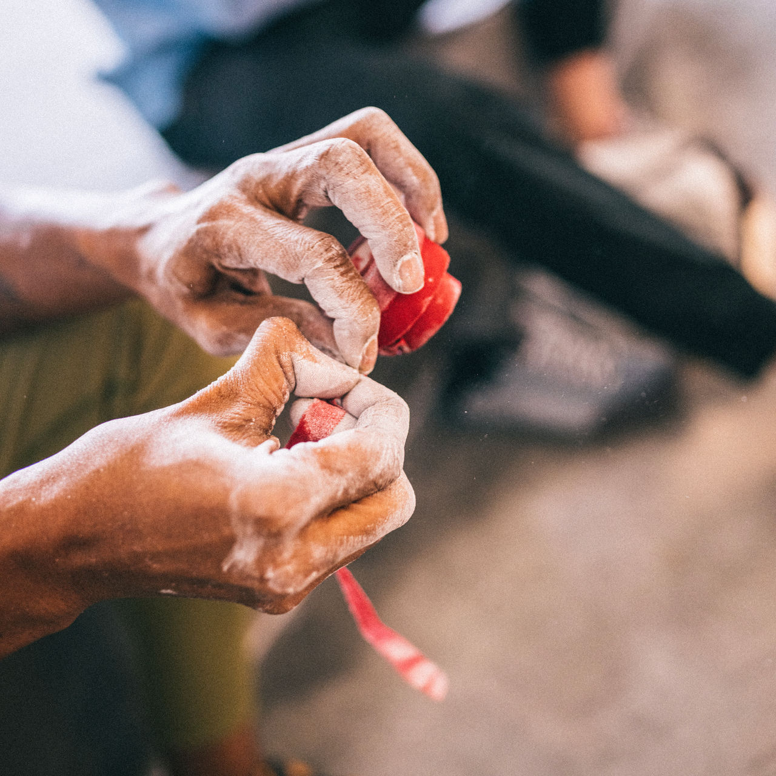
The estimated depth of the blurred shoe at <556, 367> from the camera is 75 centimeters.
